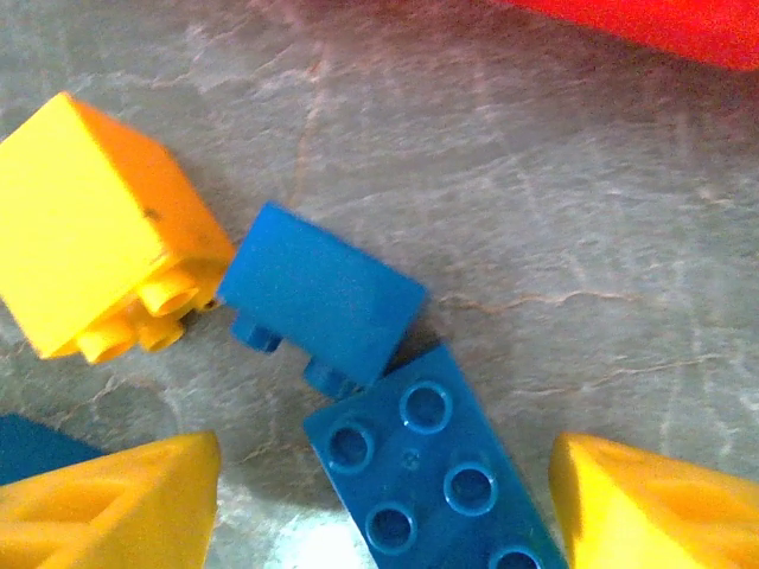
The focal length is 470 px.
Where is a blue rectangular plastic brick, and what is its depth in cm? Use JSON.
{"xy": [32, 449], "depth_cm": 11.0}
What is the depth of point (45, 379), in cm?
11.8
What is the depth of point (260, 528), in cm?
10.9
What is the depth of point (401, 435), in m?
0.093
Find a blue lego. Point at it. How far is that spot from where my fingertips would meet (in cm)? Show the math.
Where the fingertips would meet: at (386, 454), depth ≈ 9.3 cm
Blue lego: at (418, 465), depth ≈ 9.2 cm
Forward = object depth − fingertip depth = 9.2 − 9.3 = -0.1 cm
Right of the fingertips ≈ 0.6 cm
Down from the fingertips ≈ 0.1 cm
Distance = √(forward² + right² + down²) = √((-0.1)² + 0.6² + 0.1²) = 0.6 cm
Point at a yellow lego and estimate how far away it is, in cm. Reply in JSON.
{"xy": [114, 248], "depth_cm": 8.2}
